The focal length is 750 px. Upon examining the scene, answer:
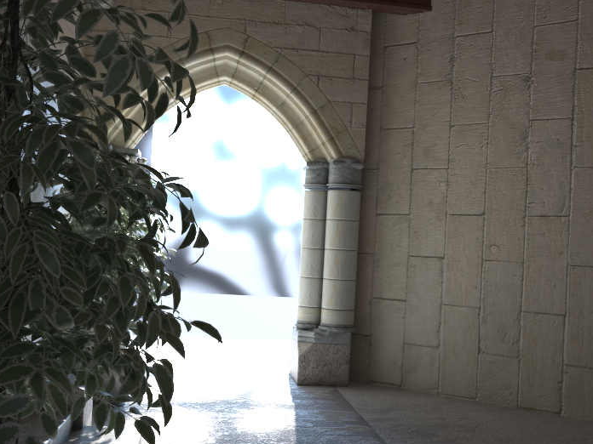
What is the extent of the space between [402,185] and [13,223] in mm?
4877

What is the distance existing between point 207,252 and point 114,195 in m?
6.19

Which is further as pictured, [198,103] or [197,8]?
[198,103]

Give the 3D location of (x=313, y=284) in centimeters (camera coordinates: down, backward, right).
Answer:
(49, -593, 14)

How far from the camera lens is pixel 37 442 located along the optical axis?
3.69ft

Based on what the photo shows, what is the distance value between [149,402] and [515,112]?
174 inches

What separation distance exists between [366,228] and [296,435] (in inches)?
91.5

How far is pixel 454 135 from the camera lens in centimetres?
565

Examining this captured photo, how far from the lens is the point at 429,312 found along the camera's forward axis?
18.6 feet

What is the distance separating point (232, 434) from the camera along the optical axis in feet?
13.4

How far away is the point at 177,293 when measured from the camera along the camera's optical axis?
1.54 metres

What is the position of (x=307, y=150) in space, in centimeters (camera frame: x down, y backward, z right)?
(-57, -600, 9)

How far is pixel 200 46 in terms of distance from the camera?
5.77 meters

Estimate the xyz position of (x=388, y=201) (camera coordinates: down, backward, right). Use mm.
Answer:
(-165, -5970, 727)

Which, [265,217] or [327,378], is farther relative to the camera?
[265,217]

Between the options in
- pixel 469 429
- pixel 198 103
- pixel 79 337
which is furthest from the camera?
pixel 198 103

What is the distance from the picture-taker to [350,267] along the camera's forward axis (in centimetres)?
582

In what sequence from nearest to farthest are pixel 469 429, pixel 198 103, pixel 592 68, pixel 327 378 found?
pixel 469 429
pixel 592 68
pixel 327 378
pixel 198 103

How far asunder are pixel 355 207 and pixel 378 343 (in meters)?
1.10

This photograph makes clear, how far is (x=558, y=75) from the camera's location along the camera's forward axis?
5196 mm

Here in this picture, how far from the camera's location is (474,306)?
5.45m

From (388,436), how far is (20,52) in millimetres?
3301

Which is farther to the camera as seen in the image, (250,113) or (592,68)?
(250,113)
